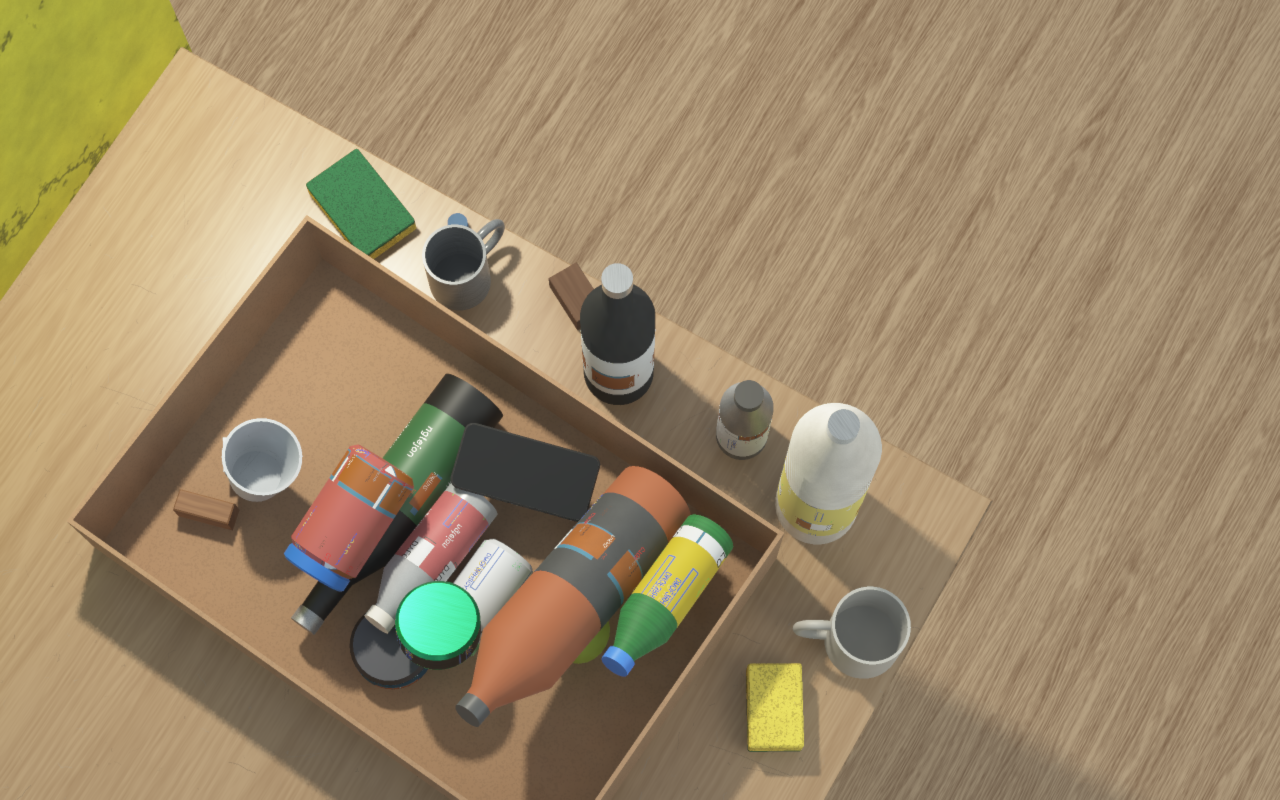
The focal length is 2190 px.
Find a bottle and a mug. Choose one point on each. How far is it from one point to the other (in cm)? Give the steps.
Bottle: pixel (744, 420), depth ≈ 222.9 cm
Mug: pixel (862, 632), depth ≈ 228.9 cm
Gap in the image plane ≈ 25.5 cm
Depth gap = 228.9 - 222.9 = 6.0 cm
Distance = sqrt(gap in the image plane^2 + depth gap^2) = sqrt(25.5^2 + 6.0^2) = 26.2 cm
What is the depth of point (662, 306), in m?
3.24
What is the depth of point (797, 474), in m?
2.12
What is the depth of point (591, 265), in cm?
325.3
